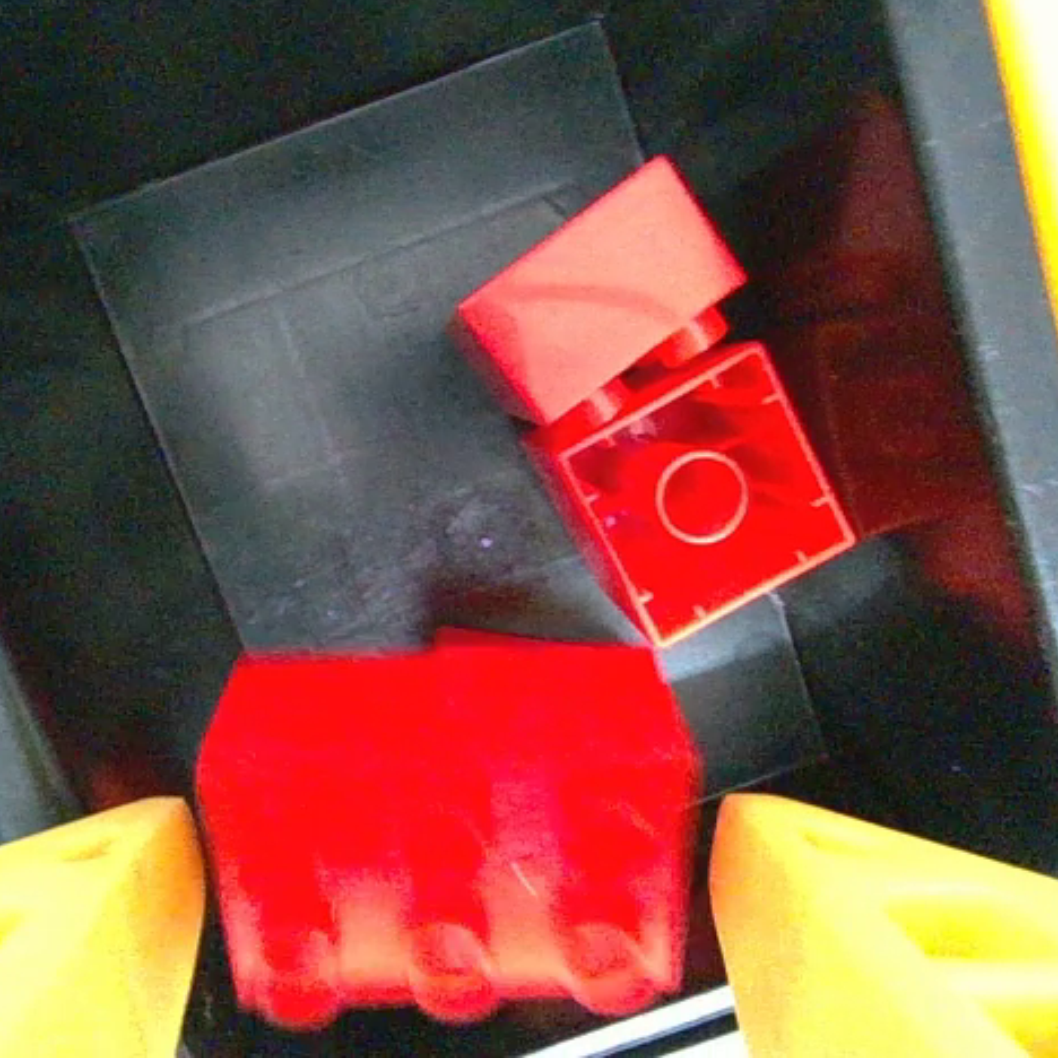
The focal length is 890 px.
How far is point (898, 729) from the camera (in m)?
0.137
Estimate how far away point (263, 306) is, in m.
0.156
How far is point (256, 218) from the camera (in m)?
0.154
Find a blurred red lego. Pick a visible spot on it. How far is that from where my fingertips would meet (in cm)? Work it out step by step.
Where the fingertips would meet: pixel (452, 845), depth ≈ 9.4 cm
Blurred red lego: pixel (448, 821), depth ≈ 8.0 cm
Forward = object depth - fingertip depth = 8.0 - 9.4 = -1.4 cm
Right of the fingertips ≈ -0.1 cm
Down from the fingertips ≈ -0.7 cm
Straight-line distance = √(forward² + right² + down²) = √((-1.4)² + (-0.1)² + (-0.7)²) = 1.6 cm
